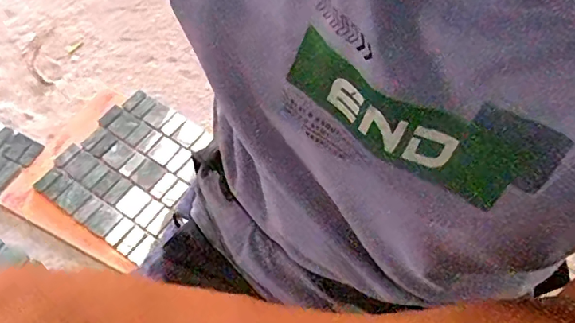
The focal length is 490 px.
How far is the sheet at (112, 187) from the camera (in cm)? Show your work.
Edges: (174, 109), (85, 226)
Actual size ≈ 28.6 cm
Size in the image = sqrt((174 - 85)^2 + (226 - 109)^2) = 147 px
Distance = focal length * actual size / size in the image = 490 * 28.6 / 147 = 95.3 cm
